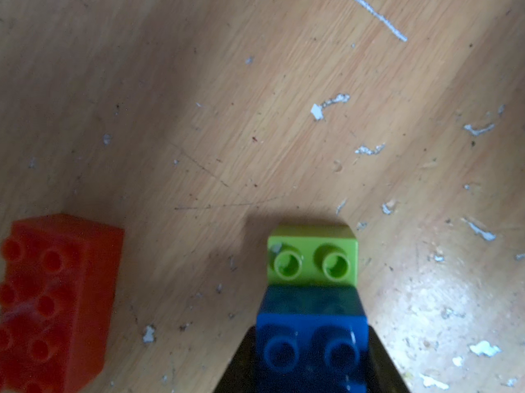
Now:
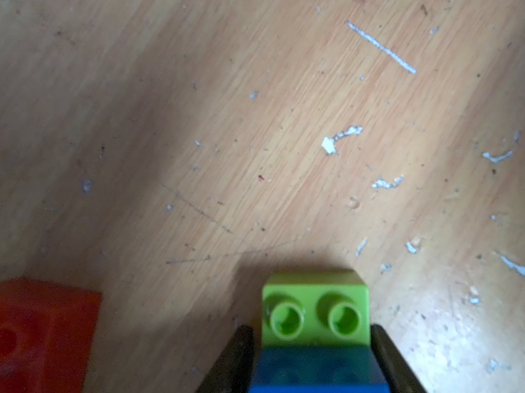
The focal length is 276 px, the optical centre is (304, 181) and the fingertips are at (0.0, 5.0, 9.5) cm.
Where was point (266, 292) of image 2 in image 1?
[270, 242]
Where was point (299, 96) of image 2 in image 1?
[292, 63]
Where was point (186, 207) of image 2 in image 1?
[190, 162]
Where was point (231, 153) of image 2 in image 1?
[228, 115]
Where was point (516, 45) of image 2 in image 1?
[515, 12]
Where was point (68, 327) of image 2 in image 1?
[99, 254]
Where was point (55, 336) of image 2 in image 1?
[90, 260]
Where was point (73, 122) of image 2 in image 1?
[91, 81]
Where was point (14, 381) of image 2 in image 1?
[62, 289]
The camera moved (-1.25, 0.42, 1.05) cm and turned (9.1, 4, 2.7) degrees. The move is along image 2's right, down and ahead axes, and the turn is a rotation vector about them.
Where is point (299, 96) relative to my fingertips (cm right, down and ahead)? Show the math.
Match in image 1: (292, 63)
Lens distortion: small
Without the rotation = (292, 63) rotated by (-9.1, -4, -2.7) degrees = (269, 112)
Parallax in x = 269 − 299 = -30 px
Pixels from centre = 269 − 304 = -35 px
Depth = (focal length × move right − pixels from centre × move ahead) ÷ parallax = (276 × (-1.25) − (-35) × 1.05) ÷ (-30) = (-345 − (-36.75)) ÷ (-30) = -308.25 ÷ (-30) = 10.3 cm
Right of the camera ≈ -0.2 cm
Down from the camera ≈ -3.0 cm
From the fingertips = (right, down, depth) − fingertips = (-0.2, -3.0, 10.3) − (0.0, 5.0, 9.5) = (-0.2, -8.0, 0.8) cm
Between the fingers? no
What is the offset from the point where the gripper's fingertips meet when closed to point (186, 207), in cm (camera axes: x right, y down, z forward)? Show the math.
Match in image 1: (190, 162)
Lens distortion: small
Without the rotation = (190, 162) rotated by (-9.1, -4, -2.7) degrees = (167, 212)
Parallax in x = 167 − 186 = -19 px
Pixels from centre = 167 − 304 = -137 px
Depth = (focal length × move right − pixels from centre × move ahead) ÷ parallax = (276 × (-1.25) − (-137) × 1.05) ÷ (-19) = (-345 − (-143.85)) ÷ (-19) = -201.15 ÷ (-19) = 10.6 cm
Right of the camera = (x − centre x) × depth ÷ focal length = (186 − 304) × 10.6 ÷ 276 = -4.5 cm
Down from the camera = (y − centre y) × depth ÷ focal length = (207 − 181) × 10.6 ÷ 276 = 1.0 cm
From the fingertips = (right, down, depth) − fingertips = (-4.5, 1.0, 10.6) − (0.0, 5.0, 9.5) = (-4.5, -4.0, 1.1) cm
Between the fingers? no
